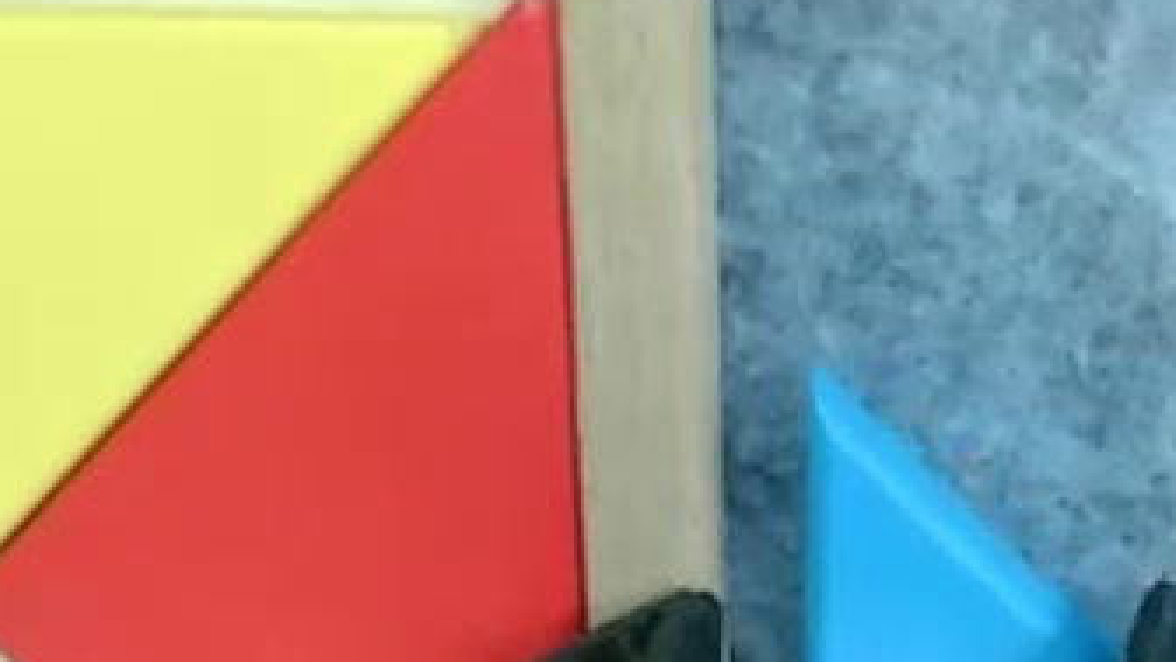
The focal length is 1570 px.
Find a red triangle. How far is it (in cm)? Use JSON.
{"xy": [323, 534], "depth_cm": 11.6}
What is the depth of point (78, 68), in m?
0.105
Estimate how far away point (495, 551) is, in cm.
11.6
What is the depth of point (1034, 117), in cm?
11.3
